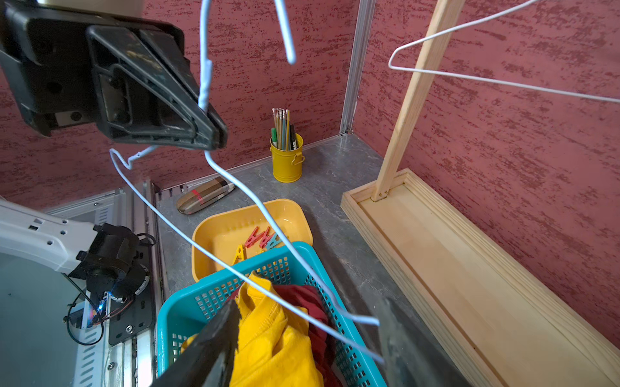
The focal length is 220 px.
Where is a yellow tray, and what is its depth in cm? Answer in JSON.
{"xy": [224, 230], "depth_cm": 53.2}
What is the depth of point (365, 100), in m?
0.791
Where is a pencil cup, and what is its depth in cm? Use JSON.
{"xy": [287, 159], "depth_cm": 61.6}
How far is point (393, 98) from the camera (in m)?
0.681
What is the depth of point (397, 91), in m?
0.660
